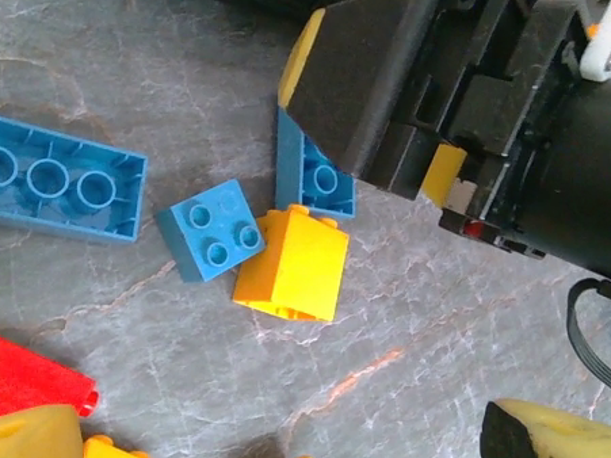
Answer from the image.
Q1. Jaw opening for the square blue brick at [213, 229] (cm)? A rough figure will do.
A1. 4 cm

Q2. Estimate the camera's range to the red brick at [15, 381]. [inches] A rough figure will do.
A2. 7 in

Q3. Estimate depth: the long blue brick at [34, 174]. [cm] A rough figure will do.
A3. 18 cm

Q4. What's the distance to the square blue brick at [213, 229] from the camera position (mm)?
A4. 209 mm

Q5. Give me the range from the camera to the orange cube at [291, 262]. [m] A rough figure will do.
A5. 0.21 m

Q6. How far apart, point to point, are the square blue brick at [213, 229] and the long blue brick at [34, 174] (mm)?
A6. 67 mm

